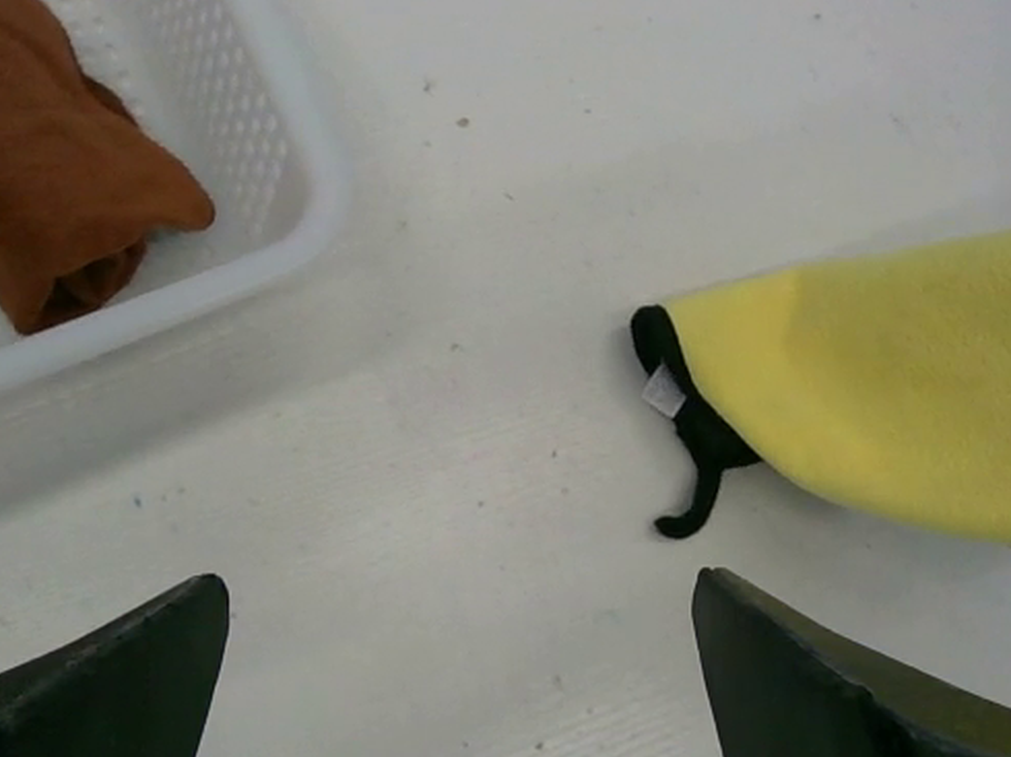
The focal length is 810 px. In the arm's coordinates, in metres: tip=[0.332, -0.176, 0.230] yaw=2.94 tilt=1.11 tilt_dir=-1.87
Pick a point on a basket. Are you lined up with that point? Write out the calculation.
Basket: pixel (174, 25)
Where the gripper would land if it went straight down: (384, 629)
Gap right in the picture ~ -0.108 m
Gap up in the picture ~ 0.269 m
Picture right, in the arm's axes = (cos(yaw), sin(yaw)) = (cos(2.94), sin(2.94)) = (-0.980, 0.200)
Picture up, in the arm's axes = (-sin(yaw), cos(yaw)) = (-0.200, -0.980)
Move = gap right * picture right + gap up * picture up = -0.108 * (-0.980, 0.200) + 0.269 * (-0.200, -0.980) = (0.052, -0.285) m
Target = tip + move = (0.332, -0.176) + (0.052, -0.285) = (0.384, -0.461) m
Length of the move = sqrt(0.052**2 + (-0.285)**2) = 0.290 m
Lined up (within 0.02 m)? 0.290 >= 0.02, so no
